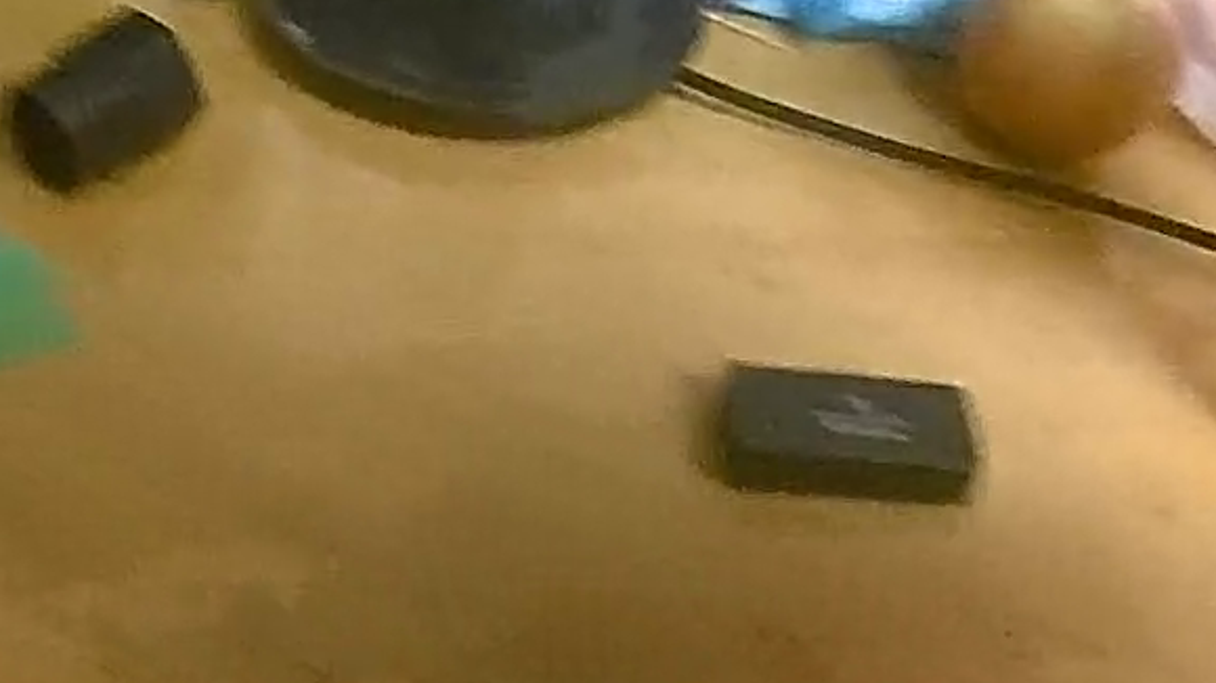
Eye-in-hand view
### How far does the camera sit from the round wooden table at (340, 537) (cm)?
35.5

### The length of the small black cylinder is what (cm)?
5.6

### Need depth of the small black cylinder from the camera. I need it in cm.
40.6

